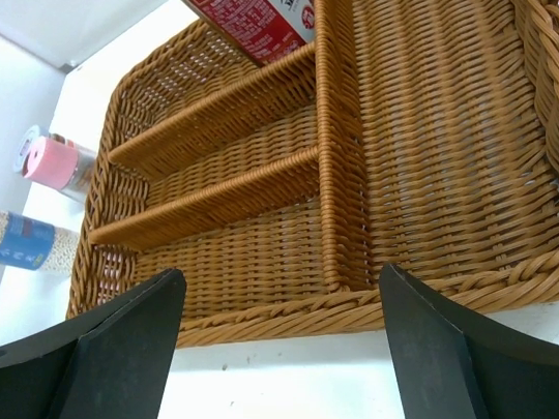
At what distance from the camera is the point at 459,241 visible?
8.64 inches

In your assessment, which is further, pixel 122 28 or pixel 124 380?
pixel 122 28

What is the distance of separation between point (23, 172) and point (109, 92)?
0.254 m

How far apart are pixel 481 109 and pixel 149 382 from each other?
22.6cm

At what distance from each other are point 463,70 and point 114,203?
1.076 ft

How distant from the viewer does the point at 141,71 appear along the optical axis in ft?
1.424

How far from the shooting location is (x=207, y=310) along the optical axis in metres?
0.323

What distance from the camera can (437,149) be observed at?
9.67 inches

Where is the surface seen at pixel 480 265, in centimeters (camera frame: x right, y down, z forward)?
(10.5, 2.9, 20.8)

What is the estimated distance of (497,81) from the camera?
9.26 inches

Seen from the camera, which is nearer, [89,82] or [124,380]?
[124,380]

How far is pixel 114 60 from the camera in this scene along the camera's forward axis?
26.05 inches

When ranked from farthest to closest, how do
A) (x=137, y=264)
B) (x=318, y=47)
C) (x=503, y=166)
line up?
(x=137, y=264)
(x=318, y=47)
(x=503, y=166)

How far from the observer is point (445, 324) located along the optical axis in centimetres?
8.6

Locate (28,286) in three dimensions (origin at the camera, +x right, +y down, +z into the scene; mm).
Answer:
(-356, 109, 583)

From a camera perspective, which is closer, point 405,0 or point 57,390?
point 57,390

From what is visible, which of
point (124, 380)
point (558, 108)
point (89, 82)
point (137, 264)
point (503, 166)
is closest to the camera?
point (124, 380)

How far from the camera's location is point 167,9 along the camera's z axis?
59.6 centimetres

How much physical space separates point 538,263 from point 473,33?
0.567ft

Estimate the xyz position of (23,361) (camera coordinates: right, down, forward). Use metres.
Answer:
(-0.042, 0.025, 0.067)

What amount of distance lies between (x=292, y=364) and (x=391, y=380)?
7.0 cm

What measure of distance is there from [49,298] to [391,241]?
474mm

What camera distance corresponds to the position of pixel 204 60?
41.7 cm
